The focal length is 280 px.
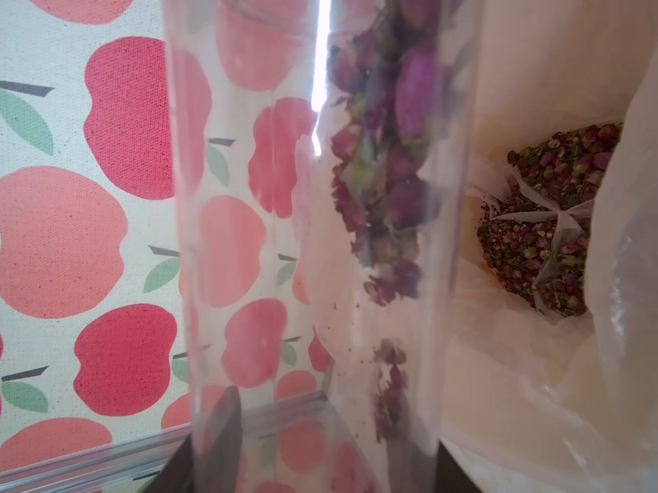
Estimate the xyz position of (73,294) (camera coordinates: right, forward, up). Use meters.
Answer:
(-0.348, 0.355, -0.061)

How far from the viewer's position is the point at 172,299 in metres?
0.428

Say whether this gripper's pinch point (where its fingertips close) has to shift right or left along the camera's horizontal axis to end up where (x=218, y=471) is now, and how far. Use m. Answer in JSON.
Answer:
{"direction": "left", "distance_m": 0.026}

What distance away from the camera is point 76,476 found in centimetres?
39.9

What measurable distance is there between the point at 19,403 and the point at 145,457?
20.2cm

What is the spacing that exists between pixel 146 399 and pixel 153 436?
73 mm

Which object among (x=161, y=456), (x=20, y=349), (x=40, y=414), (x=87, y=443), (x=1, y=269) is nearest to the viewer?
(x=1, y=269)

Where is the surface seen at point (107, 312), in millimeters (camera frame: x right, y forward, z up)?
(-323, 382, -90)

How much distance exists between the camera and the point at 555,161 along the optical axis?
29.2cm

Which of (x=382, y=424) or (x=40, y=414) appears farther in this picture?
(x=40, y=414)

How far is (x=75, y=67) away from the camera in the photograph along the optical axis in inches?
11.70

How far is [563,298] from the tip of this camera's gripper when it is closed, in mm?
307

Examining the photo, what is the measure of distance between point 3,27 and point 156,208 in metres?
0.220

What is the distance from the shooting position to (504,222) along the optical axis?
33.5cm

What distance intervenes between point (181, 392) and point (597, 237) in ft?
1.882

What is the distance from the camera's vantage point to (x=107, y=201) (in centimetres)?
34.8

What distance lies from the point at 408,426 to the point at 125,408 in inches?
21.22

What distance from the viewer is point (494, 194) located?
0.333 meters

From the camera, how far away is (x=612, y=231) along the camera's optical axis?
108mm

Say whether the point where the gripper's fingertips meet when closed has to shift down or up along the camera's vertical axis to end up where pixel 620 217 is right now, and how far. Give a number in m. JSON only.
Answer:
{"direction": "up", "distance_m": 0.059}

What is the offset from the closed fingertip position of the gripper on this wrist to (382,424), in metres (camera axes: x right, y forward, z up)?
(0.056, 0.175, -0.111)

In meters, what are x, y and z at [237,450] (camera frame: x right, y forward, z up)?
(-0.103, 0.307, -0.213)

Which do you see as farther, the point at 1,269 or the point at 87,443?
the point at 87,443

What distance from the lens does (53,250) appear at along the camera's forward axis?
0.331m

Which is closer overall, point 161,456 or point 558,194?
point 558,194

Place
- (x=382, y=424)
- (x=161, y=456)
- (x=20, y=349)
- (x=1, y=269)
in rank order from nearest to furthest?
(x=382, y=424) → (x=1, y=269) → (x=20, y=349) → (x=161, y=456)

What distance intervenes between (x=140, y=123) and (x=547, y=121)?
460mm
